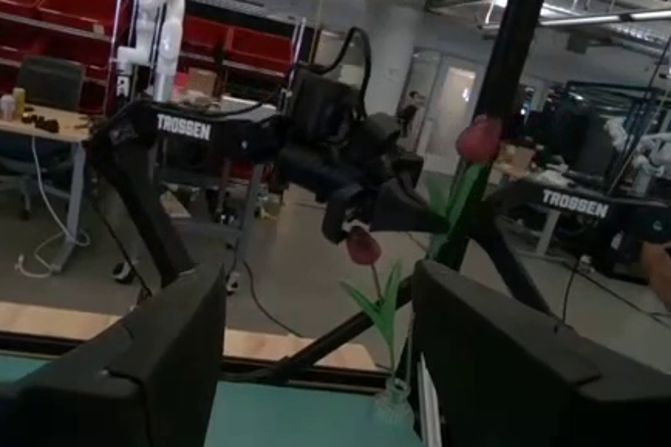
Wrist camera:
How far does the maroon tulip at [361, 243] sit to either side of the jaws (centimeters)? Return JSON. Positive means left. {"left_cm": -7.4}
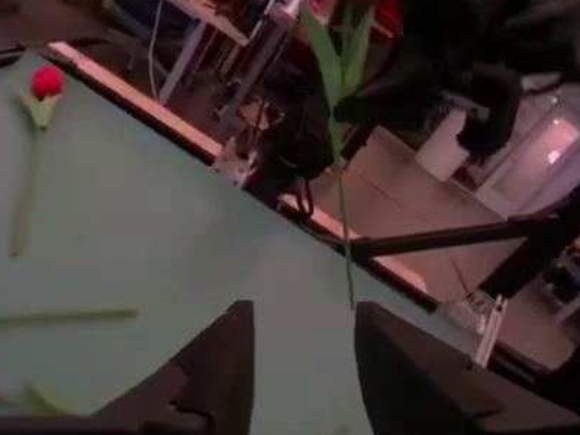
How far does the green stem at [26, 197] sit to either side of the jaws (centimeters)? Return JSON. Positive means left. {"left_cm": 22.8}
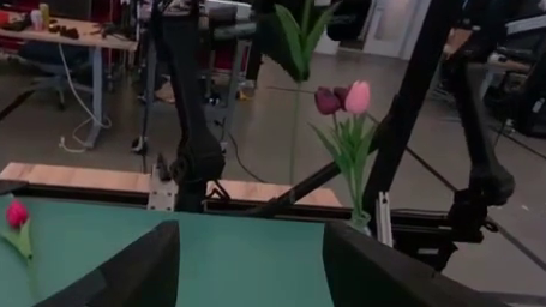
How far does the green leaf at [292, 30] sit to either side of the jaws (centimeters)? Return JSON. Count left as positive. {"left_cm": -6.8}
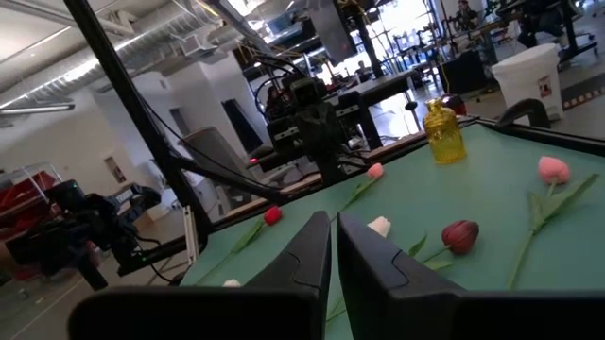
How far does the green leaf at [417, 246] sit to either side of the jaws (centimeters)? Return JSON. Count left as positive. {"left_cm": -13.0}
